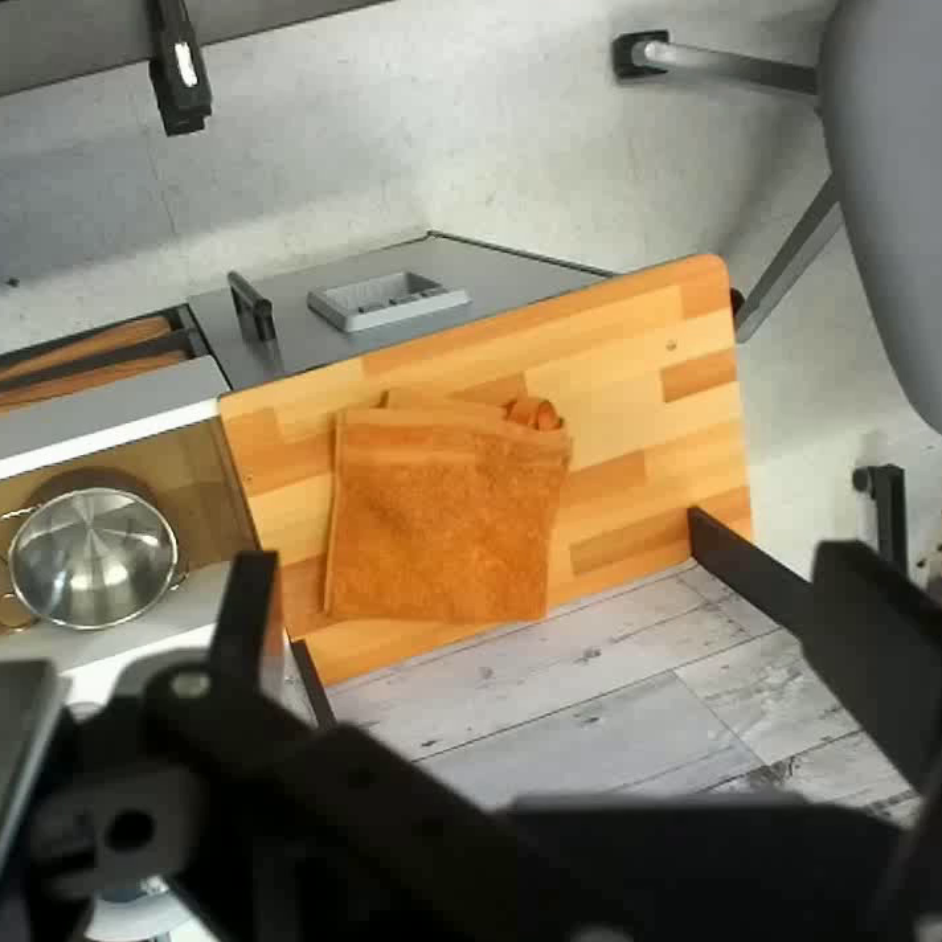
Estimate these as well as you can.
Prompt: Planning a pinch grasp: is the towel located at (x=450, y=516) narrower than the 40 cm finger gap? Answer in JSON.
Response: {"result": true}

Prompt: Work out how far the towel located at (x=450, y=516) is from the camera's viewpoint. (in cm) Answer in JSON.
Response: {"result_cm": 73.0}

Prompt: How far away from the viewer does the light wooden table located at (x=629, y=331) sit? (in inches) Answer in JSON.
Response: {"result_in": 28.8}

